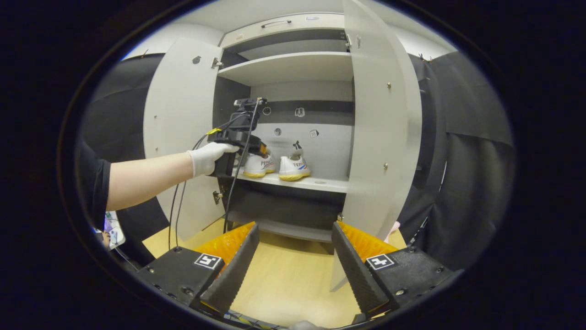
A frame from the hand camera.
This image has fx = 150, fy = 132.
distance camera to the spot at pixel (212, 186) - 43.2 cm
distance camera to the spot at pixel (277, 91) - 51.8 cm
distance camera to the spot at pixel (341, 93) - 46.5 cm
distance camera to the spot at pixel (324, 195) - 61.0 cm
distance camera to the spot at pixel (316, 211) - 53.9 cm
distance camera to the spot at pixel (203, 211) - 39.3 cm
